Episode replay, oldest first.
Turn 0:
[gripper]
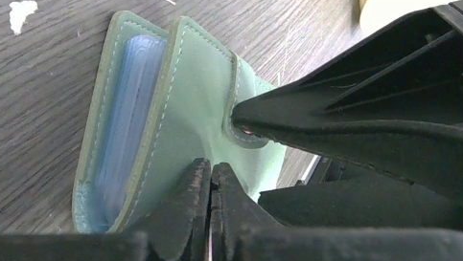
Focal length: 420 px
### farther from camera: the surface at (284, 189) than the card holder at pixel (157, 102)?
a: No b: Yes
b

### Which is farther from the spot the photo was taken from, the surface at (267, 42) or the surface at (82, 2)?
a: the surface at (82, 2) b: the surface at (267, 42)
b

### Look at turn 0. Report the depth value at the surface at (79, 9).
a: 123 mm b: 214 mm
a

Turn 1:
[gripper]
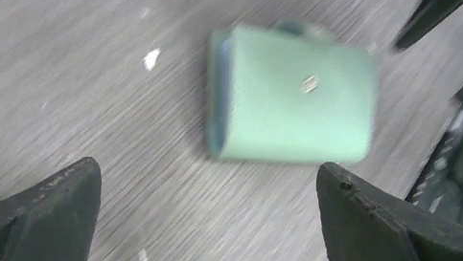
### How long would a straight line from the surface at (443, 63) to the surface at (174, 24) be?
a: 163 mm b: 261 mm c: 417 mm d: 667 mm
b

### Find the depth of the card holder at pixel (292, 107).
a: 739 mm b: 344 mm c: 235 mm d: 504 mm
c

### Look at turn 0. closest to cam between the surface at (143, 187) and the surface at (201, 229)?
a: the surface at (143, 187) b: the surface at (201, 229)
b

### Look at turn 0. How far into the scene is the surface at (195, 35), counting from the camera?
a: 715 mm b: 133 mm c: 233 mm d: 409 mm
b

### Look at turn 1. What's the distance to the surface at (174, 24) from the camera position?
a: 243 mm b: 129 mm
a

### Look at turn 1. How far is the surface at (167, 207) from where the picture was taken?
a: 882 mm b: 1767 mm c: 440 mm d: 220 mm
d

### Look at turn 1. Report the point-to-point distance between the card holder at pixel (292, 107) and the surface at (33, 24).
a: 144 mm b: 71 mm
a

